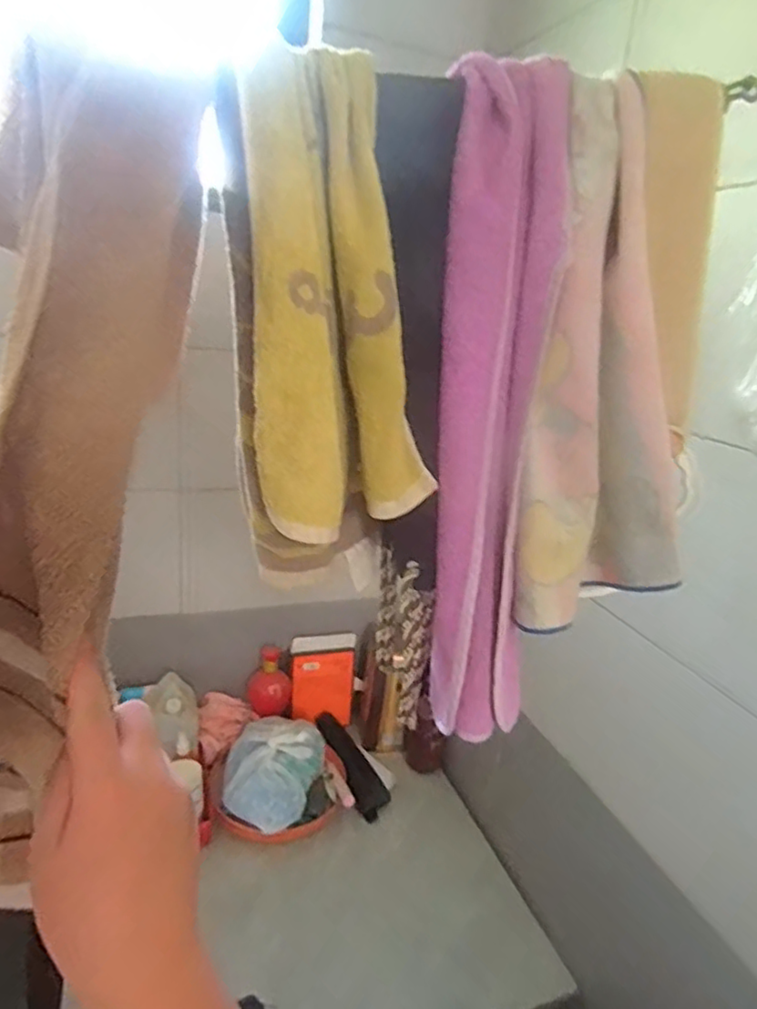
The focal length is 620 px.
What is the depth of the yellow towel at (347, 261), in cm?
40.6
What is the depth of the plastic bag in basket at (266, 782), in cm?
131.4
